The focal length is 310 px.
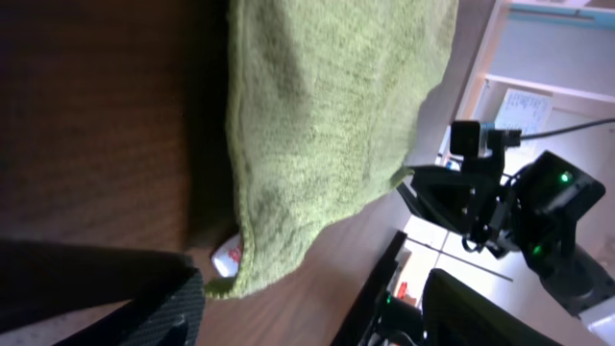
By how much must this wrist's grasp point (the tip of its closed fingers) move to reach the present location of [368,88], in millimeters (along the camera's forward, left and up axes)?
(59, -30, 75)

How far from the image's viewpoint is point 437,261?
9.775 ft

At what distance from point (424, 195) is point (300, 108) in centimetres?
23.9

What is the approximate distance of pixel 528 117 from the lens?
302.2 centimetres

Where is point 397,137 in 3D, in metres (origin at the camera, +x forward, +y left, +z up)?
(0.270, -0.076, 0.031)

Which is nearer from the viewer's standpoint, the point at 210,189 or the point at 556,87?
the point at 210,189

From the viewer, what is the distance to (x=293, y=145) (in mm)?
116

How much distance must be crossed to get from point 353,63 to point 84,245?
0.382ft

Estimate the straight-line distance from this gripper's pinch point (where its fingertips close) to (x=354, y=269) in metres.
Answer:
0.28

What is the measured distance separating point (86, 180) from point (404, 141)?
27.9 cm

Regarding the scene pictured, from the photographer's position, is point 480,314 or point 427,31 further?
point 427,31

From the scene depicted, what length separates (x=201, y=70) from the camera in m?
0.07

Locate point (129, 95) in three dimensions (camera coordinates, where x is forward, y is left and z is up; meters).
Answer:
(0.061, 0.035, 0.015)

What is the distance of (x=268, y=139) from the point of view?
100 millimetres

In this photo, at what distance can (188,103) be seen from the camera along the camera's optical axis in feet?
0.24

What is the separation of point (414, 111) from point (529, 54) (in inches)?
126.76

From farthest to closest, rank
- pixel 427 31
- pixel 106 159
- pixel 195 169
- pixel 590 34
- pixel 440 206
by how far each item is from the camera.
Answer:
pixel 590 34 > pixel 440 206 > pixel 427 31 > pixel 195 169 > pixel 106 159

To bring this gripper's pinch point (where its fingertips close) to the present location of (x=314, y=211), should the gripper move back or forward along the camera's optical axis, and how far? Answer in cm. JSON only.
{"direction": "forward", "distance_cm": 5.8}

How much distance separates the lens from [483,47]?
107.8 centimetres

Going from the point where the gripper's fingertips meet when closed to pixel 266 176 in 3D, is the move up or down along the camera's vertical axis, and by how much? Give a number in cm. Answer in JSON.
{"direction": "up", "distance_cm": 3.3}

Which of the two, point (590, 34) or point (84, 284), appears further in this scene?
point (590, 34)

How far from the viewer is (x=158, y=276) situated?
0.278 feet

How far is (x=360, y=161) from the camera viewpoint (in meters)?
0.18

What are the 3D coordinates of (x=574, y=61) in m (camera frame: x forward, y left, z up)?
(2.599, -2.227, 0.939)

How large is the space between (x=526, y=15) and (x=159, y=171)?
3.46 m

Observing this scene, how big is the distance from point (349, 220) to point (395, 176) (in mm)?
84

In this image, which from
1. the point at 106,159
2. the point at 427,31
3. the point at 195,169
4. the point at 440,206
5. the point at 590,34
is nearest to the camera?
the point at 106,159
